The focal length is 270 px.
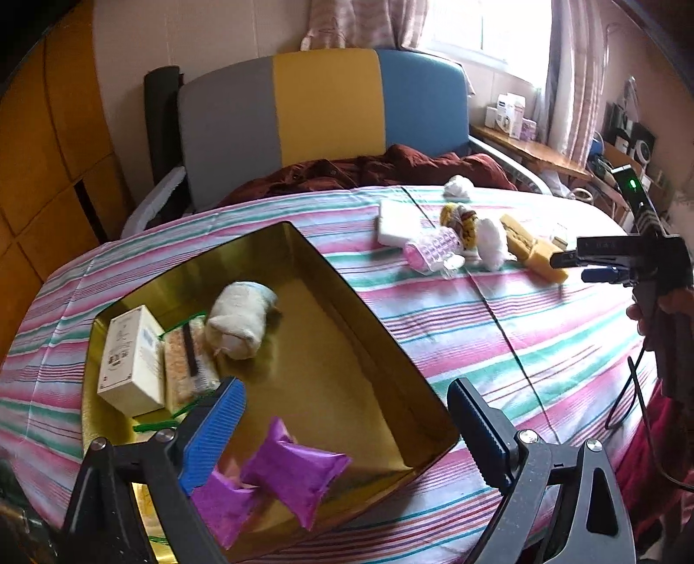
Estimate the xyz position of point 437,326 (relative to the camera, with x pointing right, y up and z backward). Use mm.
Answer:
(90, -22, -250)

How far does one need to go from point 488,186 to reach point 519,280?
347 millimetres

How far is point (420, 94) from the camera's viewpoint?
74.2 cm

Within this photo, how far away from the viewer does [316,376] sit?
0.22m

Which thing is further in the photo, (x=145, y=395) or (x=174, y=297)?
(x=174, y=297)

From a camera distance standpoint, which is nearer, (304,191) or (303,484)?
(303,484)

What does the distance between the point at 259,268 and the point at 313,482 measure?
9.69 inches

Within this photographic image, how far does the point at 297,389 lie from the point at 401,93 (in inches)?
40.01

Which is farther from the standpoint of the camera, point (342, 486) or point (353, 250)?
point (353, 250)

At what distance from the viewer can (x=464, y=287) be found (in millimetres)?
286

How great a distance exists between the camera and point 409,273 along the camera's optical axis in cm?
30.1

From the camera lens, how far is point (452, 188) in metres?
0.43

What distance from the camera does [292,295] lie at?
0.28m

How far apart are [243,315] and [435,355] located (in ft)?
0.57

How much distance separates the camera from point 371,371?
22.3 cm

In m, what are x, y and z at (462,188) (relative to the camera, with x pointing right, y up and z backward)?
(0.219, 0.216, -0.431)

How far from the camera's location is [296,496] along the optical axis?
0.13 m
